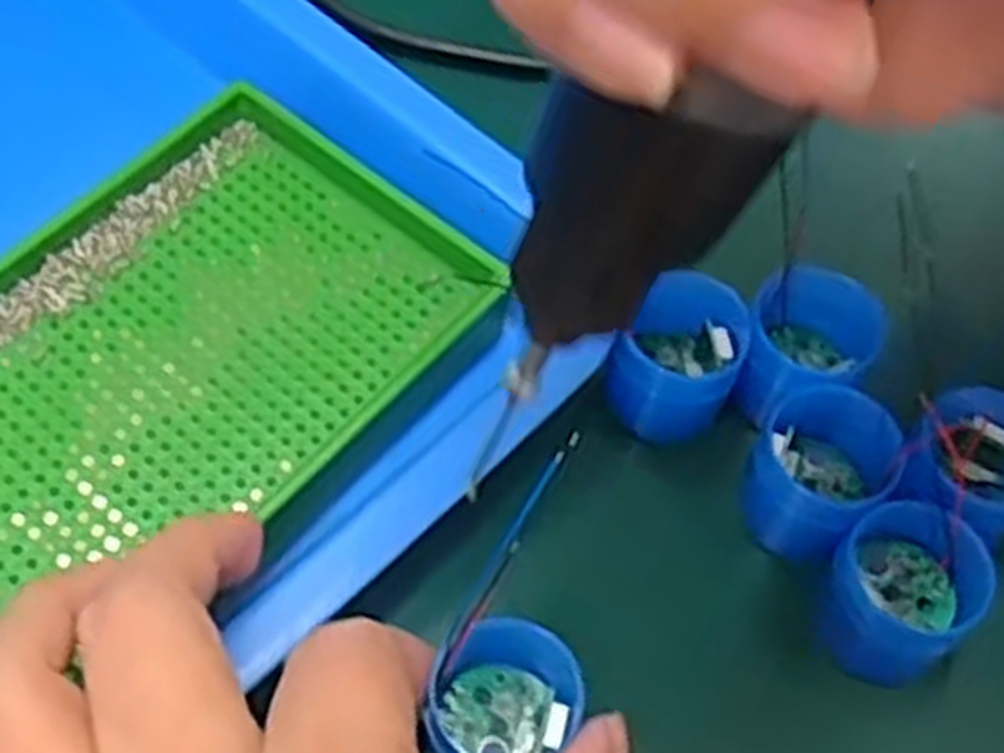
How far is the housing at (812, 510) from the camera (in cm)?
28.7
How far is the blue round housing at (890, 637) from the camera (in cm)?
27.5
